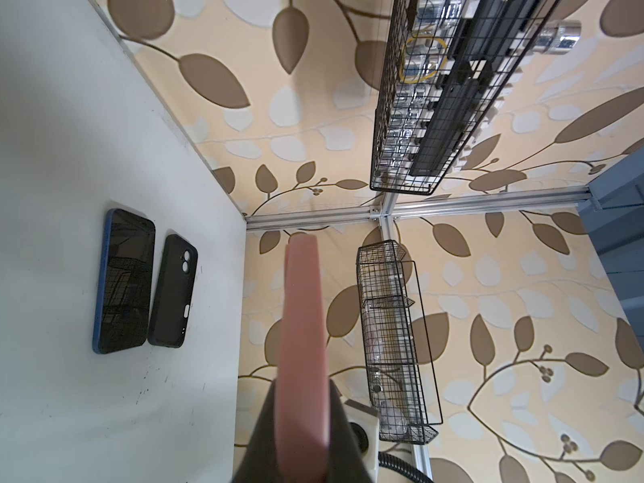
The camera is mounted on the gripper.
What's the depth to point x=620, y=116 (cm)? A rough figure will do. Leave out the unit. 56
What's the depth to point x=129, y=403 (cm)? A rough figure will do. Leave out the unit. 30
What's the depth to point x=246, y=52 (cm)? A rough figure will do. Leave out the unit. 38
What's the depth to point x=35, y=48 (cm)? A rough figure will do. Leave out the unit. 22
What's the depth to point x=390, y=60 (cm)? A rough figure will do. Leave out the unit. 29
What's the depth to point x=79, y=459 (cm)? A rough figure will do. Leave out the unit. 23
